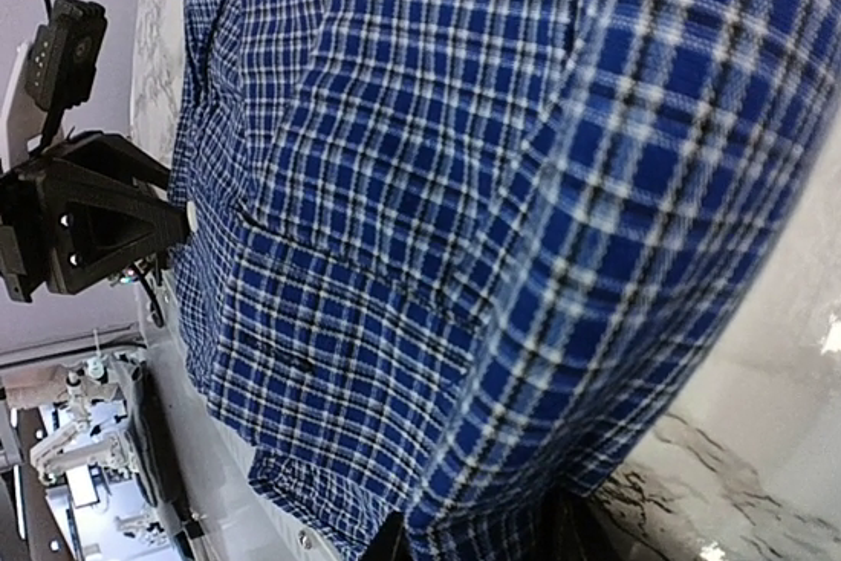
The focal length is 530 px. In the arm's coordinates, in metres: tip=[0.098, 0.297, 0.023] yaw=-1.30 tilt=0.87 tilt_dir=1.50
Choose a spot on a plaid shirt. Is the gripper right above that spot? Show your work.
Plaid shirt: pixel (494, 155)
Spot straight below the gripper: (534, 502)
Offset right in the image ≈ -0.001 m
Offset up in the image ≈ 0.071 m
Image right, in the arm's axes = (cos(yaw), sin(yaw)) = (cos(-1.30), sin(-1.30)) = (0.267, -0.964)
Image up, in the arm's axes = (-sin(yaw), cos(yaw)) = (0.964, 0.267)
Move = offset right · image right + offset up · image up = -0.001 · (0.267, -0.964) + 0.071 · (0.964, 0.267) = (0.068, 0.020) m
Target = tip + move = (0.098, 0.297) + (0.068, 0.020) = (0.166, 0.317) m
Distance to move = √(0.068² + 0.020²) = 0.071 m
Lined up (within 0.02 m)? 0.071 ≥ 0.02, so no
